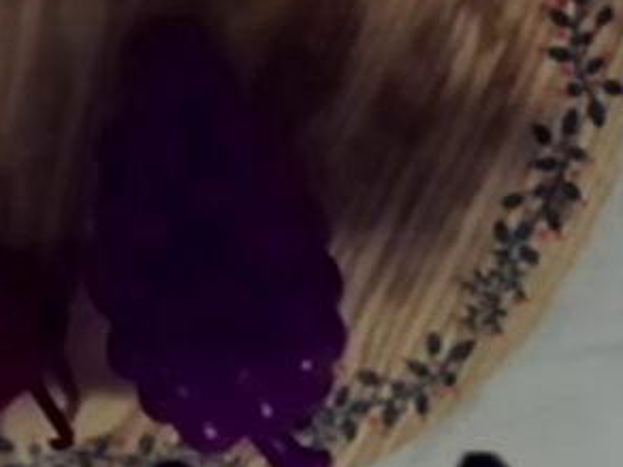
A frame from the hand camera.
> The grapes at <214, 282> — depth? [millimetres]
195 millimetres
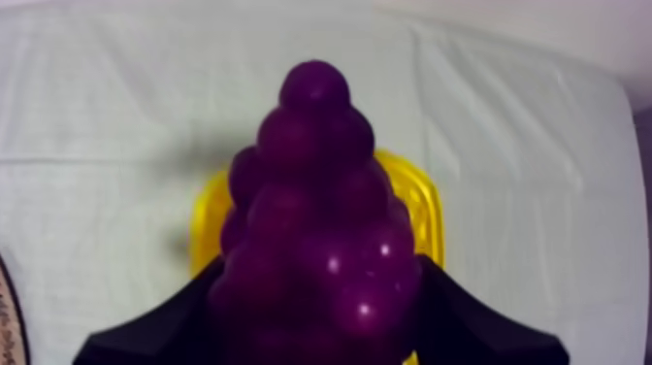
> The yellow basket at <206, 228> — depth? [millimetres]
223 millimetres
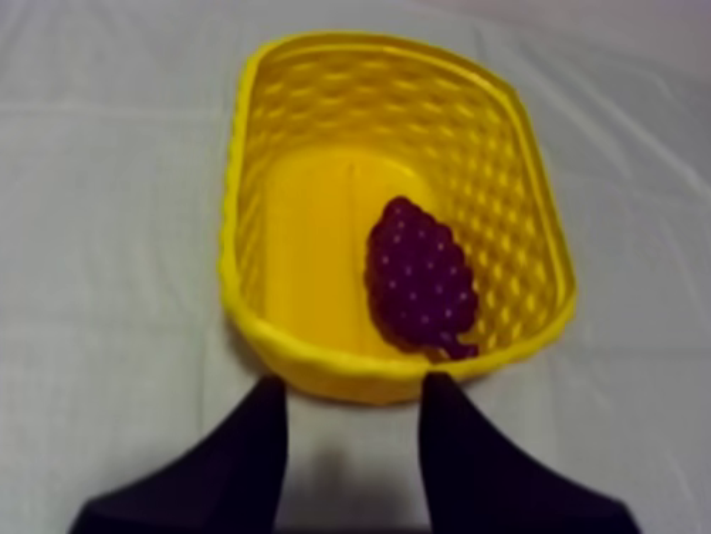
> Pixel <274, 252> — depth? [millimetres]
357 millimetres
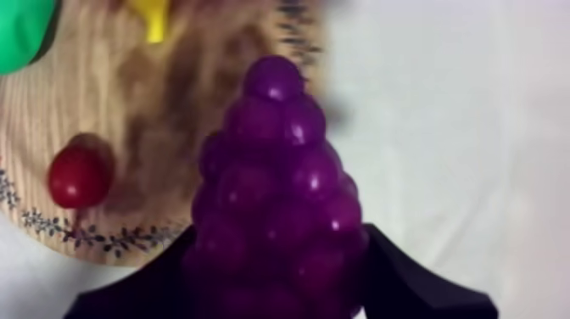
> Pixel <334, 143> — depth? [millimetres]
265 millimetres
